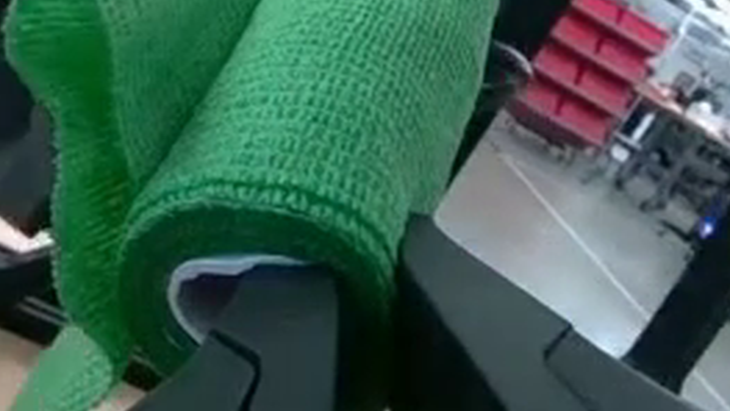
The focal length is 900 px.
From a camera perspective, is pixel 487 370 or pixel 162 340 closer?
pixel 487 370

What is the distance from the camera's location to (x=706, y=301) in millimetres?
727

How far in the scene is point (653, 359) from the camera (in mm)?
741

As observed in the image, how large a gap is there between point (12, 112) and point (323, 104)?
0.597ft

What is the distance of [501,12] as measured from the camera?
1.949 feet

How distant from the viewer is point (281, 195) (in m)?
0.091

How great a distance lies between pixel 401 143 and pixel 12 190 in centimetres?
18.5

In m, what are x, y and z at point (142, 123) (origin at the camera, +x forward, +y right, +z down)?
(0.107, -0.027, -0.010)

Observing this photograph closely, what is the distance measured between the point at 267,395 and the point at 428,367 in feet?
0.069

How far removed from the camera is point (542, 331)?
7.7 cm

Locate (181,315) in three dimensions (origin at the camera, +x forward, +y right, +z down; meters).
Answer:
(0.098, -0.020, 0.012)

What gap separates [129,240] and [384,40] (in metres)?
0.041

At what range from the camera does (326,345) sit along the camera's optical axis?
7.4 centimetres

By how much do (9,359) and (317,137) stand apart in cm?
57.6

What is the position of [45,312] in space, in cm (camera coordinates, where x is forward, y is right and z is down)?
(64.2, -23.2, 7.7)

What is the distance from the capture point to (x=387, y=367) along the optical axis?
0.096 metres

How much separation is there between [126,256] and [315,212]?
0.022 meters

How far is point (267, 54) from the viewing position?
0.357 feet

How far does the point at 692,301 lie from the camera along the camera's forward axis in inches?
28.92
